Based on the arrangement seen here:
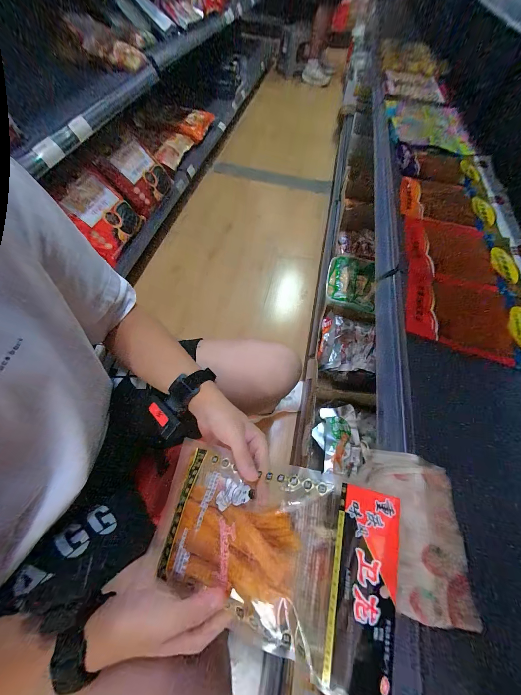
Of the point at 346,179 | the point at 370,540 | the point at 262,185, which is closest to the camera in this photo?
the point at 370,540

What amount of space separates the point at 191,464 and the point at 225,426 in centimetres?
5.9

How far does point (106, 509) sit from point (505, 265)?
0.859m

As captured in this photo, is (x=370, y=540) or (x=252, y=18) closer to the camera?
(x=370, y=540)

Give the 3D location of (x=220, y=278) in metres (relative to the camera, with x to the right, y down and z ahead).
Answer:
(-0.232, -0.406, 1.452)

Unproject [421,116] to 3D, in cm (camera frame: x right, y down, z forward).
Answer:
(56.7, -81.3, 87.4)

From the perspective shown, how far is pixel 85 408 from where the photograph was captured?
0.971ft

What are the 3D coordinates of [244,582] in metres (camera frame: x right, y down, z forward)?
(-0.015, 0.212, 0.224)

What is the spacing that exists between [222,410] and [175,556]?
0.154m

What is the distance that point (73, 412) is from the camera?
0.914ft

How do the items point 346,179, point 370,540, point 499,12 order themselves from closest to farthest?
point 370,540 → point 499,12 → point 346,179

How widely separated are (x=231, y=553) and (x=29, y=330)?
0.896 feet

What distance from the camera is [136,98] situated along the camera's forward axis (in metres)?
0.953

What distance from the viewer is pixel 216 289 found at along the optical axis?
1.478m

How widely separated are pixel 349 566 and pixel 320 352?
558mm

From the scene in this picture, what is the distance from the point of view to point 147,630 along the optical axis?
0.687 feet

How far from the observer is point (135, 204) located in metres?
0.997

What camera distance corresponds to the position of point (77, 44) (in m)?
0.810

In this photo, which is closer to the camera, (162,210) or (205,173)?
(162,210)

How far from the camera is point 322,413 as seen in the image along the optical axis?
2.089 ft

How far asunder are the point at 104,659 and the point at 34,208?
39.7cm

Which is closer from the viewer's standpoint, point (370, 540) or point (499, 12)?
point (370, 540)

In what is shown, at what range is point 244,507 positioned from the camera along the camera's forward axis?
0.831 ft
